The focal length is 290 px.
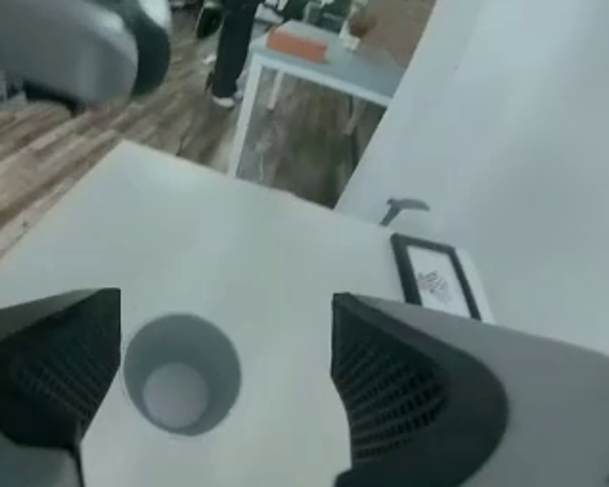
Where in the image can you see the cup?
(180, 378)

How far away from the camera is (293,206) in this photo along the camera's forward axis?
43.1 centimetres

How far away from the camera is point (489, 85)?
0.591 m

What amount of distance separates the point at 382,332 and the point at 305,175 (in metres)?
1.872

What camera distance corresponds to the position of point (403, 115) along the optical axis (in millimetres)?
871

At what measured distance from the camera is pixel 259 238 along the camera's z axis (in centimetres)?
37.0

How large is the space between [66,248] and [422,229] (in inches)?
34.79

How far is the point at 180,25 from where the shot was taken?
318.1cm

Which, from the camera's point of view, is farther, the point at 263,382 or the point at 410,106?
the point at 410,106

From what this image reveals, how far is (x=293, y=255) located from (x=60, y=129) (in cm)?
181.5

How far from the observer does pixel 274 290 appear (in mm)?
336

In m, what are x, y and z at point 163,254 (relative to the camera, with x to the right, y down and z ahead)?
(-0.153, 0.018, 0.302)

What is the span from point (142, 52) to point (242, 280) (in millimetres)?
287

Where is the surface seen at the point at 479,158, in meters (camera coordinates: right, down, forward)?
(0.466, -0.192, 0.720)

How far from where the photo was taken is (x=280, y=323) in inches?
12.44

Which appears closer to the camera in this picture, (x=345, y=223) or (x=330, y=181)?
(x=345, y=223)

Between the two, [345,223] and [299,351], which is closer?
[299,351]

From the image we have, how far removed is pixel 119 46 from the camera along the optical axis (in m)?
0.049
